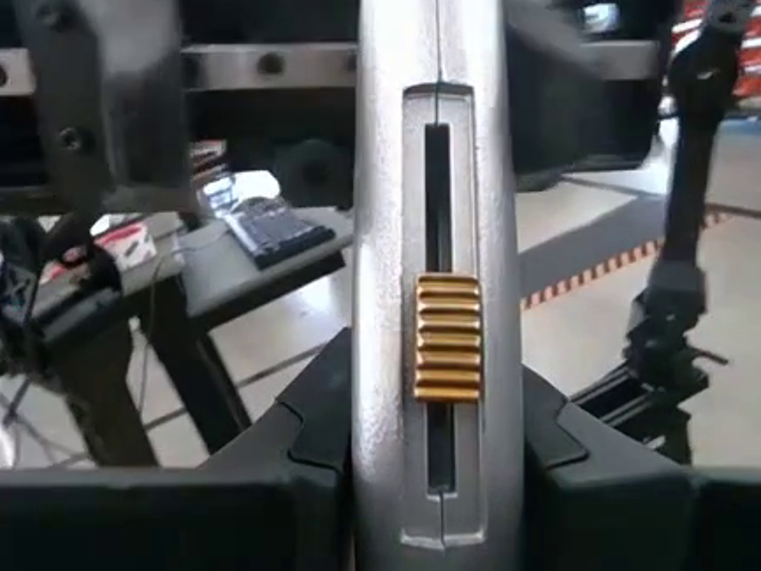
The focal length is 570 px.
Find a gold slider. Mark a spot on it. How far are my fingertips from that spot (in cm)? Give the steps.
Where the fingertips would meet: pixel (405, 359), depth ≈ 11.0 cm
Gold slider: pixel (447, 292), depth ≈ 6.3 cm
Ahead = object depth − fingertip depth = 6.3 − 11.0 = -4.7 cm
Right of the fingertips ≈ 0.0 cm
Down from the fingertips ≈ -1.5 cm
Distance = √(ahead² + right² + down²) = √((-4.7)² + 0.0² + (-1.5)²) = 4.9 cm
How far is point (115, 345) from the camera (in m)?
0.467
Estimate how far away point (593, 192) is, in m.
3.355
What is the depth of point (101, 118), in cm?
11.8
